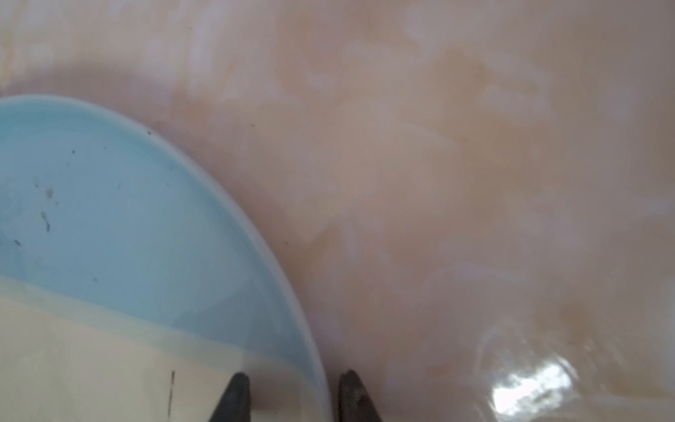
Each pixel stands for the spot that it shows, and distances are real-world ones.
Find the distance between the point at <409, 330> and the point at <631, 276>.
approx 0.05 meters
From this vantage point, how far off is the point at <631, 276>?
The camera is 0.09 meters from the point at <631, 276>.
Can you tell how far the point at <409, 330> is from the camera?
0.09 meters or so.
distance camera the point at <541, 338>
Its depth is about 0.09 meters.
